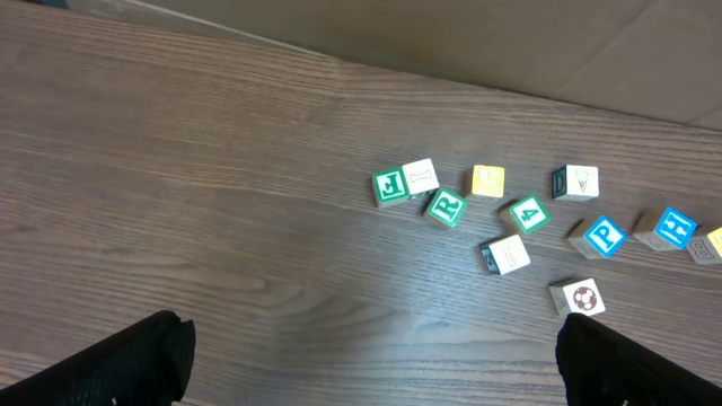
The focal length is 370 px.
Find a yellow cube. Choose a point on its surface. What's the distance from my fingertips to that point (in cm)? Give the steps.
Where the fingertips would meet: pixel (358, 333), depth ≈ 9.5 cm
Yellow cube: pixel (485, 176), depth ≈ 35.6 cm
Forward = object depth − fingertip depth = 35.6 − 9.5 = 26.1 cm
Right of the fingertips ≈ 12.1 cm
Down from the fingertips ≈ -6.0 cm
Total distance = √(forward² + right² + down²) = √(26.1² + 12.1² + (-6.0)²) = 29.4 cm
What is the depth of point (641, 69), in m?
0.330
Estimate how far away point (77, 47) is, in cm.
42.4
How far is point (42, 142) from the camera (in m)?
0.401
